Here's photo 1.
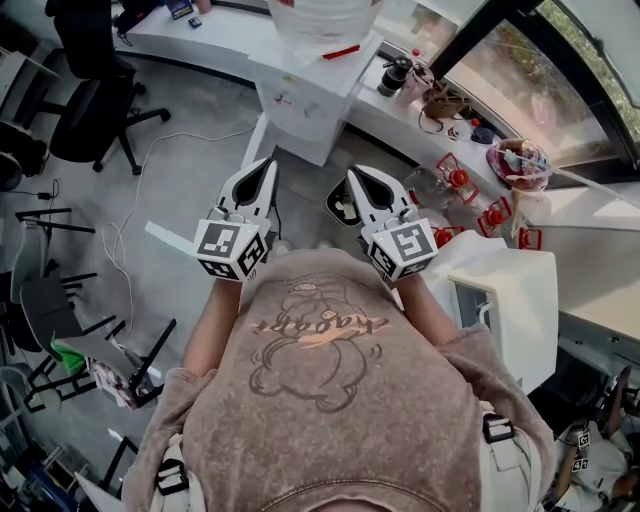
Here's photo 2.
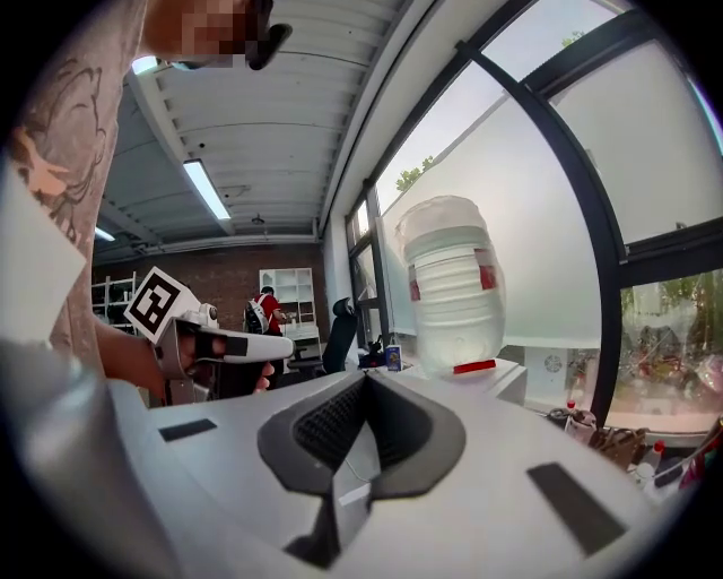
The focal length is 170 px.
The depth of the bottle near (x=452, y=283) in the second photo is 0.37m.
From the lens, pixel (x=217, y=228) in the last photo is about 2.72m away.
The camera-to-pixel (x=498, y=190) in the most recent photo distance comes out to 0.66m.
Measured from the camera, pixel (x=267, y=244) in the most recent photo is 3.19m away.
